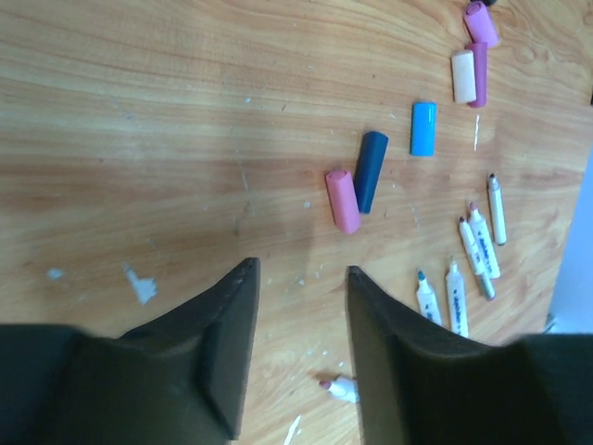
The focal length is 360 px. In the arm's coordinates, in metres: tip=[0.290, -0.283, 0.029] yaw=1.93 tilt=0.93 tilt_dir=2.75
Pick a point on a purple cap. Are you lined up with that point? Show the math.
Purple cap: at (476, 16)
Where the gripper would land, going straight down: (267, 256)
Gap right in the picture: about 0.147 m
Gap up in the picture: about 0.126 m
Picture right, in the arm's axes = (cos(yaw), sin(yaw)) = (cos(1.93), sin(1.93)) = (-0.352, 0.936)
Picture up, in the arm's axes = (-sin(yaw), cos(yaw)) = (-0.936, -0.352)
Move = gap right * picture right + gap up * picture up = 0.147 * (-0.352, 0.936) + 0.126 * (-0.936, -0.352) = (-0.170, 0.093) m
New position = tip + move = (0.290, -0.283) + (-0.170, 0.093) = (0.120, -0.190) m
Length of the move = sqrt((-0.170)^2 + 0.093^2) = 0.194 m
Lined up (within 0.02 m)? 0.194 >= 0.02, so no
